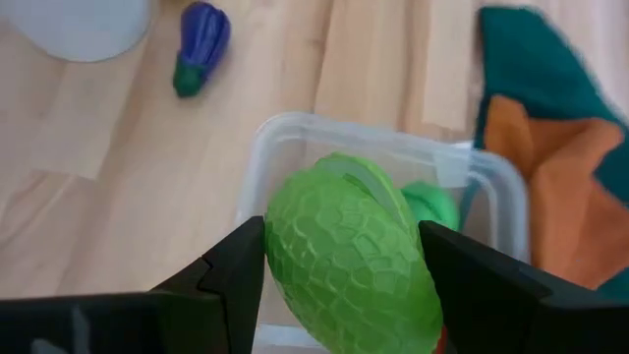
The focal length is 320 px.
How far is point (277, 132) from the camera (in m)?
0.179
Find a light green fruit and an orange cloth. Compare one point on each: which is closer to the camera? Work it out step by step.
Light green fruit: pixel (348, 265), depth ≈ 8.4 cm
Orange cloth: pixel (555, 148), depth ≈ 25.9 cm
Comparison: 8.4 < 25.9
Closer: light green fruit
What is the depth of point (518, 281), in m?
0.066
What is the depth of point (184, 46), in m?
0.226
